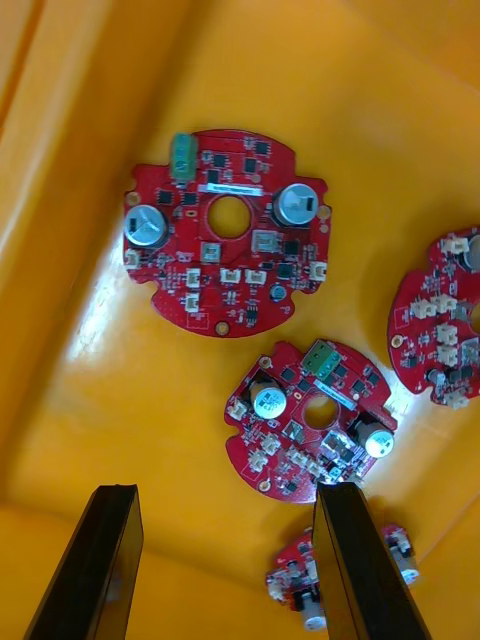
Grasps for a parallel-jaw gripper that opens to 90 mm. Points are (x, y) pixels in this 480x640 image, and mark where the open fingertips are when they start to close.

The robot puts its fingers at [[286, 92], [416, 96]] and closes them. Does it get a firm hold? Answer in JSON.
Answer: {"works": false, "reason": "misses"}

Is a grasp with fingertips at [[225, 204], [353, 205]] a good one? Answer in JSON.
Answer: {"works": true}

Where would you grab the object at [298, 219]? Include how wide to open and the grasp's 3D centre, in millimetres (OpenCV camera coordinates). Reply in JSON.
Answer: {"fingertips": [[269, 168], [310, 248]], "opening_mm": 38, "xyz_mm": [26, -44, 169]}

